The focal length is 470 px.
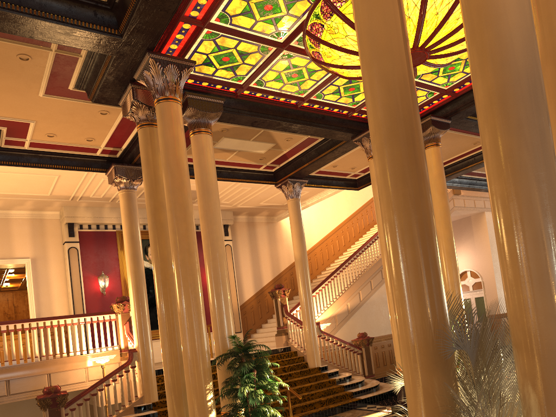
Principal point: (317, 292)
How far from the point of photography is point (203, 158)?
7494 mm

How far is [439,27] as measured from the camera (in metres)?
6.11

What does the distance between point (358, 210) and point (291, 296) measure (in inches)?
212

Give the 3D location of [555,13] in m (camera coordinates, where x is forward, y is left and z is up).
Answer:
(2.98, -1.50, 1.76)

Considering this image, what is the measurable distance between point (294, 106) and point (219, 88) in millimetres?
1558

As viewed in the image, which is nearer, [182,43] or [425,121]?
[182,43]

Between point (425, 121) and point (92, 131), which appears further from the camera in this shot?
point (425, 121)

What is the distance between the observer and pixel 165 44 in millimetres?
6423

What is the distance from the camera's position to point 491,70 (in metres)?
2.46

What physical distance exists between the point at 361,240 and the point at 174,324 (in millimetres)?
14119

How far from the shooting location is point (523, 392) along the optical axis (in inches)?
97.0

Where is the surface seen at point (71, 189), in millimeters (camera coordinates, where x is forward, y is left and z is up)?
(12067, 6255, 2629)

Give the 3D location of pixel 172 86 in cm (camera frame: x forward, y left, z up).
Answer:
(639, 197, 280)

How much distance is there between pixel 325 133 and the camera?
9.69 meters

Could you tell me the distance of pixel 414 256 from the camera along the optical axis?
9.91ft

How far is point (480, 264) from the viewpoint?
20.3 meters

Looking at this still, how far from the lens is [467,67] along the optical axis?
8349 millimetres

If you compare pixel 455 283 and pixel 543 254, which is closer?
pixel 543 254

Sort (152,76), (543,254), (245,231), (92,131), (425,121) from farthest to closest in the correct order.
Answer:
(245,231)
(425,121)
(92,131)
(152,76)
(543,254)

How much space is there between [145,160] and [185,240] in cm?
168

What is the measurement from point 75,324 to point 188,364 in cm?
537

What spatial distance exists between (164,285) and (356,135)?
5430 millimetres

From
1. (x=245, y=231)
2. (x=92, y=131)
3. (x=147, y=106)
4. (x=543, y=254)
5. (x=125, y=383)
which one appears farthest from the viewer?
(x=245, y=231)
